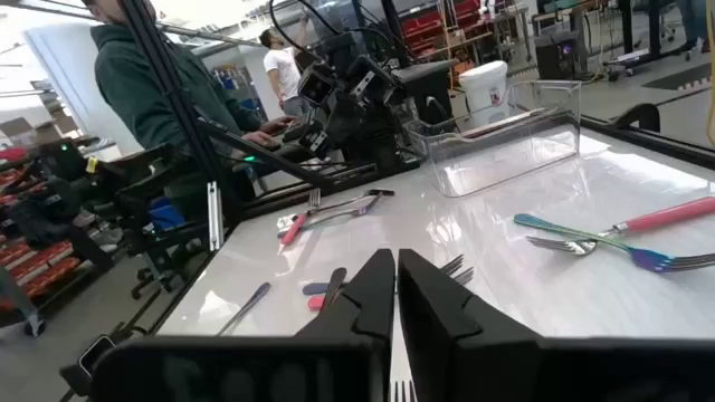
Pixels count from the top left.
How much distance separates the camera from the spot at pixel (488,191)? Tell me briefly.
About 58.6 cm from the camera.
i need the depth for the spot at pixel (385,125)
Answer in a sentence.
I'd say 74.9 cm.
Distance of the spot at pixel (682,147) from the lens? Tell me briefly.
Estimated at 48.0 cm.
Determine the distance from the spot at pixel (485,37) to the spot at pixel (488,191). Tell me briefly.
Around 432.1 cm.
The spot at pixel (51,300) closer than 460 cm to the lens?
yes
